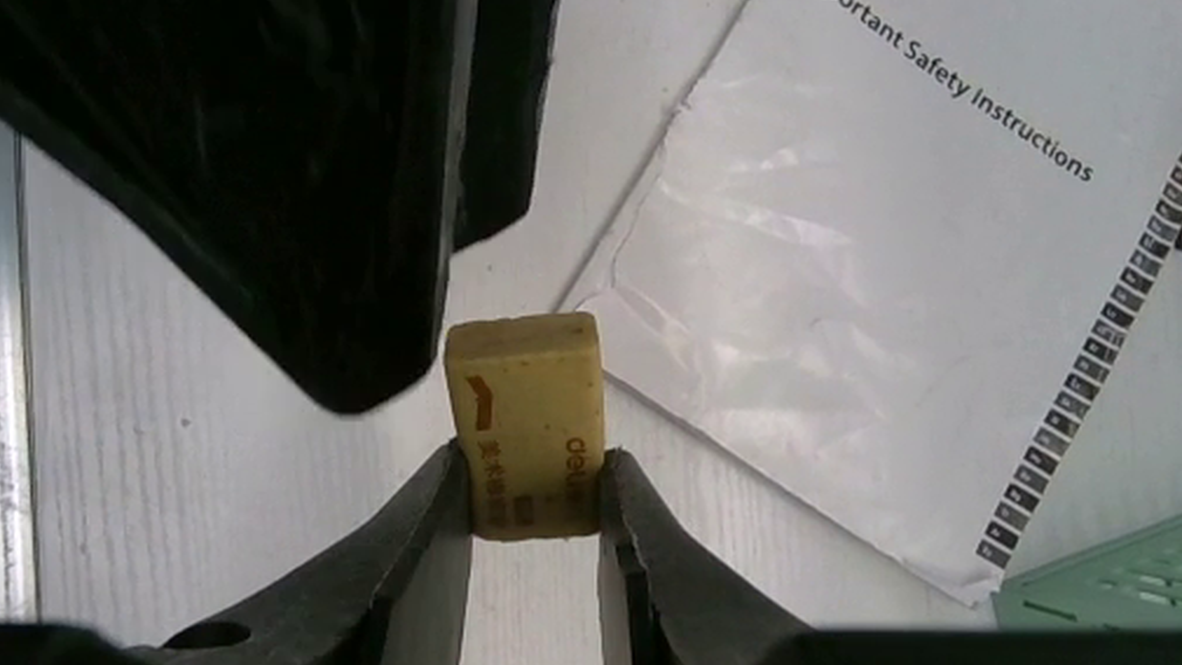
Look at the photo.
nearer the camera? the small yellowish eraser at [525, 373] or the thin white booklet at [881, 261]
Should be the small yellowish eraser.

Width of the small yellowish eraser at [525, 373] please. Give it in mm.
I'd estimate 20 mm.

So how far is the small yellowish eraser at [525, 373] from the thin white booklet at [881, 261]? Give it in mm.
Roughly 229 mm.

